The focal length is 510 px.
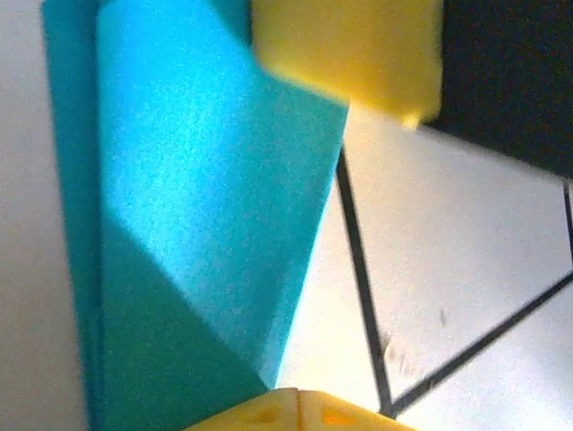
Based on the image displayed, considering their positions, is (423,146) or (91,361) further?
(423,146)

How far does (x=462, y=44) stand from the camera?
65 millimetres

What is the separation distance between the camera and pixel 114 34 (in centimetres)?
7.6

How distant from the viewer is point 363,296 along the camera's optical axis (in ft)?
0.359

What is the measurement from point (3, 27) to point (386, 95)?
5.2 centimetres

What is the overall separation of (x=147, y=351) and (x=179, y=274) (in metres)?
0.013

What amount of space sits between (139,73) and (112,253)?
1.09 inches

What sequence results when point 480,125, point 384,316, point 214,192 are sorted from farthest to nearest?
point 384,316
point 214,192
point 480,125

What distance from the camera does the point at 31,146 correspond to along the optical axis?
0.230 feet

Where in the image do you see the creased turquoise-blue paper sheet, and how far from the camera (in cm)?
(197, 201), 8.5 cm

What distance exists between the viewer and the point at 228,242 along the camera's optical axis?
0.088m

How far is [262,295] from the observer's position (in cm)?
9.2

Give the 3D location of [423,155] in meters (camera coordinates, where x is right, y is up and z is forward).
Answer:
(0.033, 0.014, 0.123)

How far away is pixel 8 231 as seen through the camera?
0.224 feet

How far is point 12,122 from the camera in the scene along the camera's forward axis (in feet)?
0.226

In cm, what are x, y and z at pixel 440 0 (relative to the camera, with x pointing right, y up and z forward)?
(1.9, 2.7, 6.4)

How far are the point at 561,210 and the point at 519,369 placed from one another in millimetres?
55

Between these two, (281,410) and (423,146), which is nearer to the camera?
(281,410)
